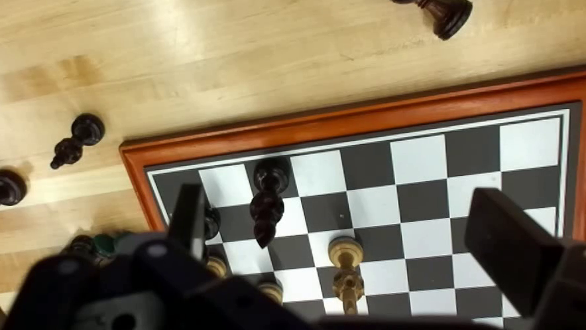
Prompt: Is the surface at 449,304 less than 0.2m out from the lens? Reply YES or NO.
Response: NO

Prompt: What's the z-distance of the surface at 573,23 from the camera? In m, please. Round it.
Response: That's 0.36m.

Prompt: What's the depth to the surface at 500,308? In m, please. Round it.
Response: About 0.47m from the camera.

Prompt: Taking 0.23m as the threshold, is the surface at 509,240 beyond it from the camera? Reply YES or NO.
Response: NO

Prompt: Find the depth of the surface at 565,298. In m, please. Round it.
Response: The camera is 0.10m from the surface at 565,298.

